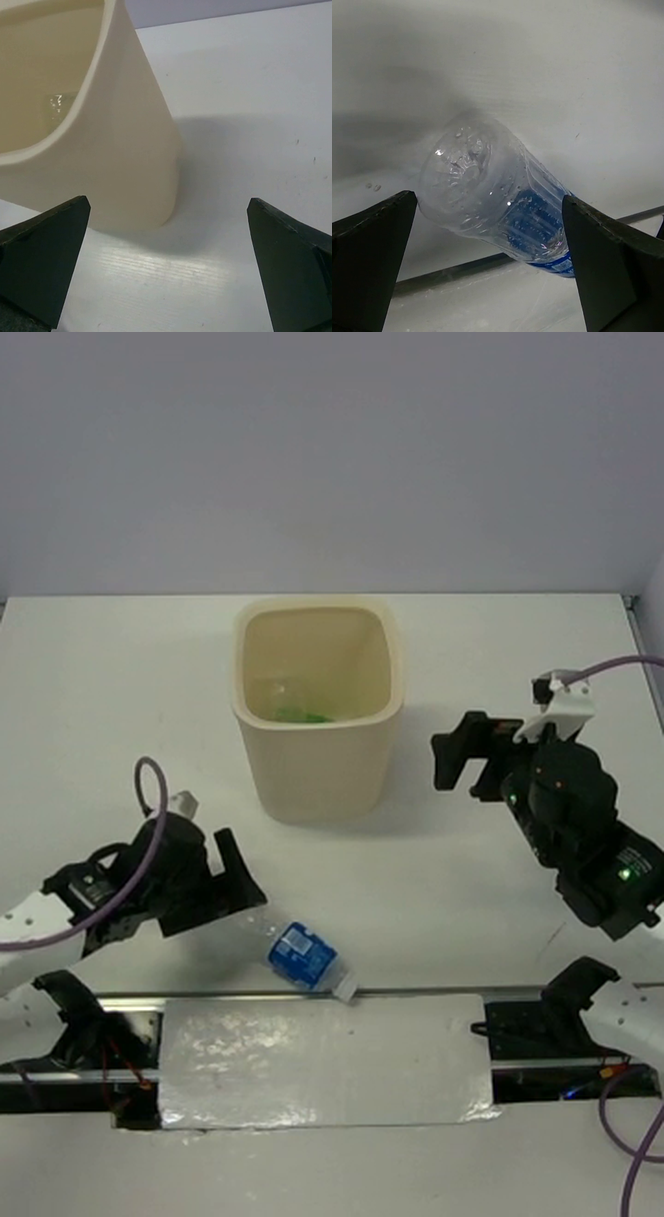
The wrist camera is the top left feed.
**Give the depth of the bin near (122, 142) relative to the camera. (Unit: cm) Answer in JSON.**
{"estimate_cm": 25.8}

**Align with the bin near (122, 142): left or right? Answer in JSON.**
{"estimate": "left"}

